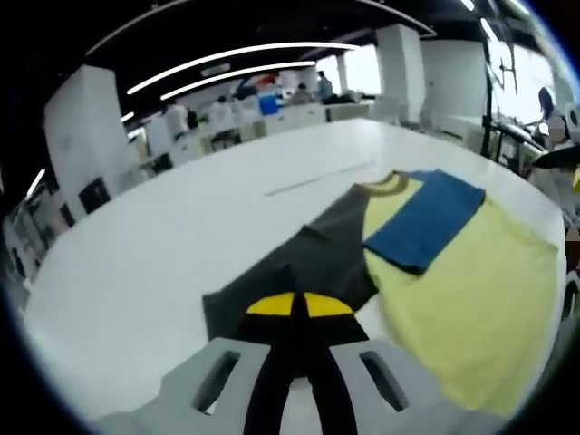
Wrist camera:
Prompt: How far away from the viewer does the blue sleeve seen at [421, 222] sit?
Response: 0.250 metres

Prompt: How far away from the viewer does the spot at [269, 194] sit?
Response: 0.404 metres

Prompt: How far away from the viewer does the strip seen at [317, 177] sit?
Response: 0.430 metres

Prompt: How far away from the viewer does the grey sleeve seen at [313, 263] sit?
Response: 0.236 metres

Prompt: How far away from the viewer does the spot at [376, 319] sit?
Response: 0.159 metres

